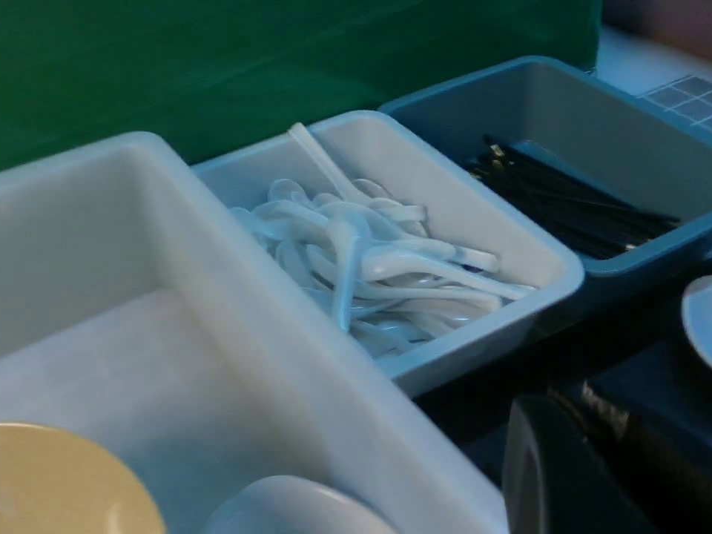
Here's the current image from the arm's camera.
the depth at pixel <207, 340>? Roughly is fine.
about 58 cm

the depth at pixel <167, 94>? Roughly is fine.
about 58 cm

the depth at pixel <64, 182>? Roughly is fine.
about 52 cm

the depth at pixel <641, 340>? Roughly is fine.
about 57 cm

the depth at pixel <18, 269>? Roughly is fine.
about 54 cm

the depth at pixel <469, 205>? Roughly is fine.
about 57 cm

